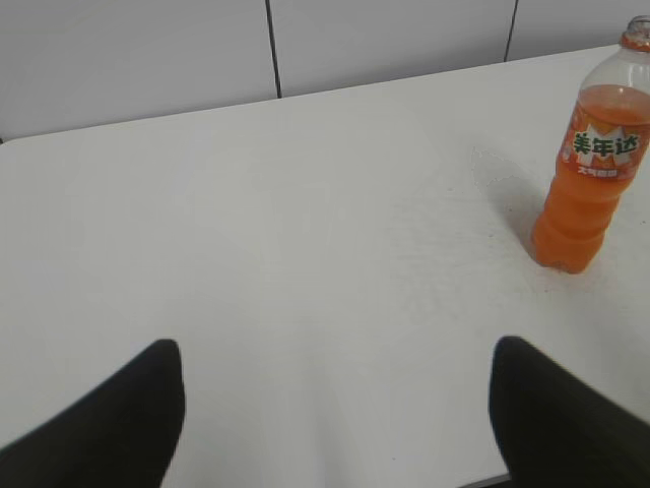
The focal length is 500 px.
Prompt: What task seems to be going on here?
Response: A gripper with its jaws open seems to be getting ready to pick up the item on the table, though it isn't holding anything yet.

Prompt: Checking: how far is point (261, 253) from my camera right now (centimetres)? Just the number.
Response: 51

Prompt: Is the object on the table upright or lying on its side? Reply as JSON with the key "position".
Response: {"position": "upright"}

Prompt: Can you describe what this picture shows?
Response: A plastic bottle of orange drink stands on a plain white table, with two dark gripper fingers reaching in from the bottom of the view.

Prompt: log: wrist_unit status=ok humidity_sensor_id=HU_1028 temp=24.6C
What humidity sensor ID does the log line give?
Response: HU_1028

